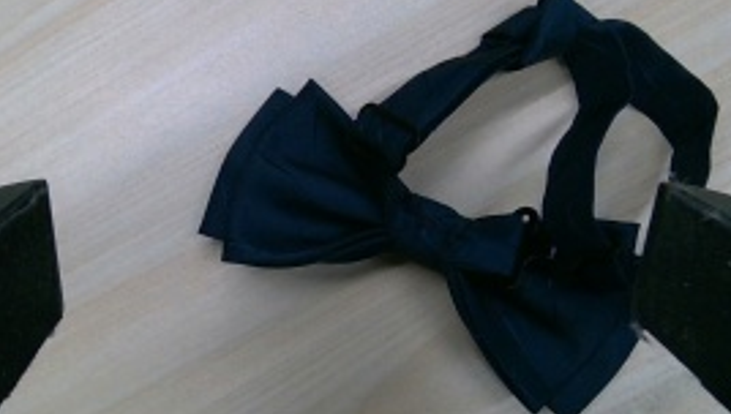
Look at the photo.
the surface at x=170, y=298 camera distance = 17.0 cm
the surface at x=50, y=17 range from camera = 18.2 cm
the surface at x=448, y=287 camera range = 16.9 cm
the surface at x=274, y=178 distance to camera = 16.2 cm
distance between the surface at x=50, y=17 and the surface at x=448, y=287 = 15.2 cm
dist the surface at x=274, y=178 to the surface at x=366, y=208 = 2.7 cm
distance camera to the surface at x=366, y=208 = 15.7 cm
